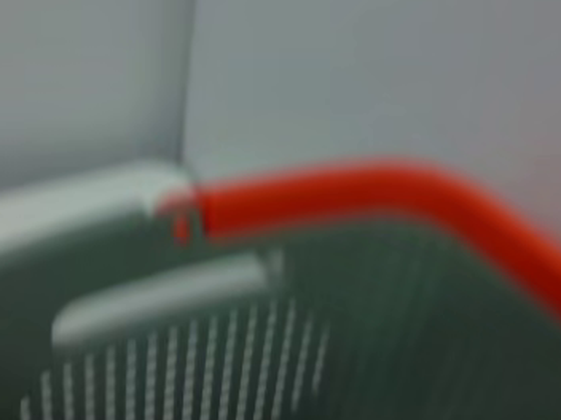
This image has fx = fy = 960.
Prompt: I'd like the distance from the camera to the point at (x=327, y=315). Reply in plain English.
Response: The distance between the lens and the point at (x=327, y=315) is 44.6 cm.

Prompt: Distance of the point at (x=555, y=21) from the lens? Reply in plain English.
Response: From where the picture was taken, the point at (x=555, y=21) is about 43.1 cm away.

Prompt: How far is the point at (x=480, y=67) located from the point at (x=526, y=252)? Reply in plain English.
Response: The real-world distance between the point at (x=480, y=67) and the point at (x=526, y=252) is approximately 11.9 cm.

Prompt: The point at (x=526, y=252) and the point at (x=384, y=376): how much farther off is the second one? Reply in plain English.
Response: From the camera, the point at (x=384, y=376) is more distant than the point at (x=526, y=252) by 8.7 cm.

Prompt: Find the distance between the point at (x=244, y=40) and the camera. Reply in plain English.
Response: The point at (x=244, y=40) is at a depth of 64.9 cm.

